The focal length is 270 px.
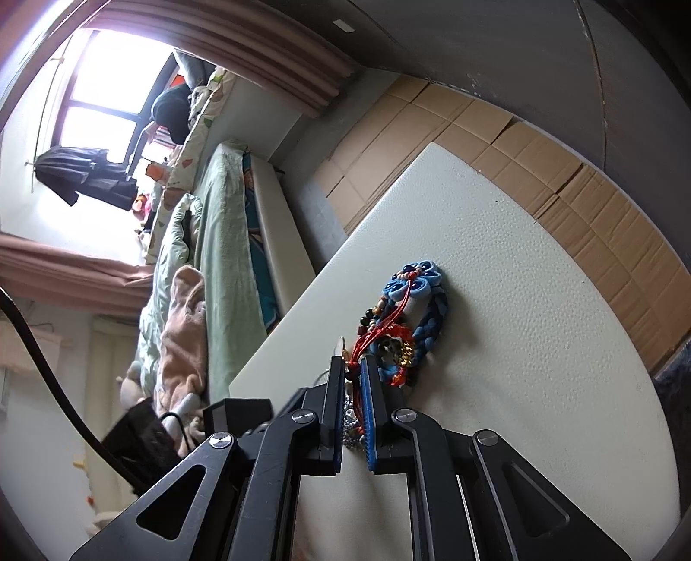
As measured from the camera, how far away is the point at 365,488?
17.5cm

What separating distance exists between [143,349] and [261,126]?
1534 millimetres

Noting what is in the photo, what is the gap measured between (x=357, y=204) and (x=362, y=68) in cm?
100.4

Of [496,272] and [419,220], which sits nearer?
[496,272]

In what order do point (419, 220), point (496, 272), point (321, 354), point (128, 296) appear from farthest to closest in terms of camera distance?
1. point (128, 296)
2. point (321, 354)
3. point (419, 220)
4. point (496, 272)

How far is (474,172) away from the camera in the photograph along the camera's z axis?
155mm

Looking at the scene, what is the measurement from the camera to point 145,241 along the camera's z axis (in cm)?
164.6

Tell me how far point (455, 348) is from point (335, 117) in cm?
143.9

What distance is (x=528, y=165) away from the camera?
0.493 metres

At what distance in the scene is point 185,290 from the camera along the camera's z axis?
24.08 inches

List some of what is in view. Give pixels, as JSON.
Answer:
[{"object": "red cord bracelet", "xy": [400, 341]}]

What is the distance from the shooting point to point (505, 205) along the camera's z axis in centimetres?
13.7

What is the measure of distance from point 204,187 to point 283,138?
0.625m

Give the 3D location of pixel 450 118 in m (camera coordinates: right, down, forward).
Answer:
(0.331, -0.589, 0.682)

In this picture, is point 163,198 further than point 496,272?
Yes

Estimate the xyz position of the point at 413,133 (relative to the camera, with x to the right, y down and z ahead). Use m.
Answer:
(0.225, -0.575, 0.788)

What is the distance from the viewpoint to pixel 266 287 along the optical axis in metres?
0.668

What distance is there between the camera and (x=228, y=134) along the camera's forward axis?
1.225 meters
